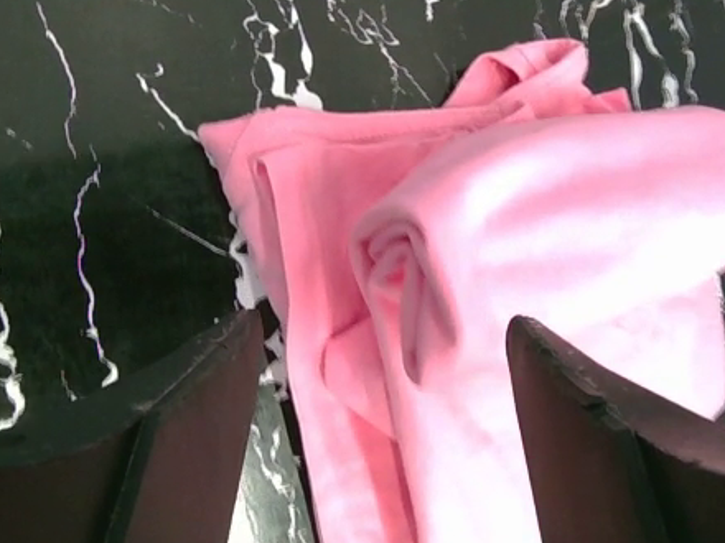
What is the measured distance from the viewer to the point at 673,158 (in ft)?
0.735

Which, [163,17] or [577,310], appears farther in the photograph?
[163,17]

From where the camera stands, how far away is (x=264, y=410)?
248 mm

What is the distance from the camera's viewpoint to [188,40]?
24.3cm

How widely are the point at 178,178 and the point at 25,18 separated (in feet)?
0.240

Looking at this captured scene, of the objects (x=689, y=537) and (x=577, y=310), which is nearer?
(x=689, y=537)

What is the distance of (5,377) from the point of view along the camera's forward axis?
8.43 inches

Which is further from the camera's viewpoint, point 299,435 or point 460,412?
point 299,435

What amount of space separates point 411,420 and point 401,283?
0.055 metres

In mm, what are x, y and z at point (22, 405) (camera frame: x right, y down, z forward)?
(-111, 44, 216)

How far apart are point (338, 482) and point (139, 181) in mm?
134

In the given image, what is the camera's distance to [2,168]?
21.6cm

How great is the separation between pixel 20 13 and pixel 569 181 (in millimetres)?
194

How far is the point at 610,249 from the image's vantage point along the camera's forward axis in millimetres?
203

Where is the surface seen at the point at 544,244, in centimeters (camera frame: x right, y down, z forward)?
(5.6, -0.8, 19.4)

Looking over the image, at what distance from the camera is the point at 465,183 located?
0.189m

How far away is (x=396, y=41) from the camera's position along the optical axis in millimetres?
280

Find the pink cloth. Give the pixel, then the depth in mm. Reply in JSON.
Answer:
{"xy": [523, 247], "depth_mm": 191}
